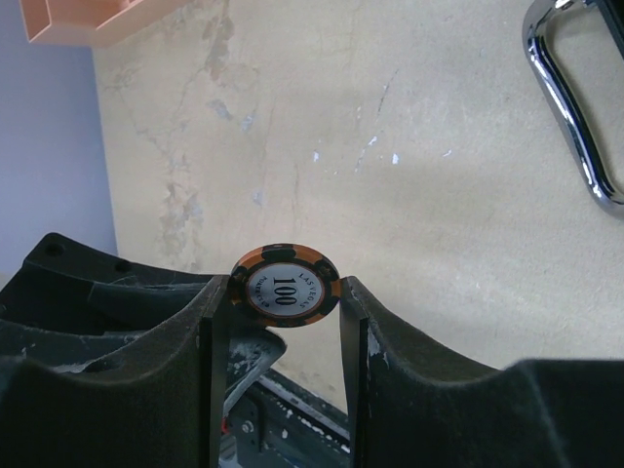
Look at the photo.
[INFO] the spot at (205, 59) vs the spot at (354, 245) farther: spot at (205, 59)
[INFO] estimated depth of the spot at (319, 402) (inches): 16
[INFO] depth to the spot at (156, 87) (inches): 19
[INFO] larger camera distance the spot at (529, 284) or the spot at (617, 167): spot at (529, 284)
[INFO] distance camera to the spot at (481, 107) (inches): 10
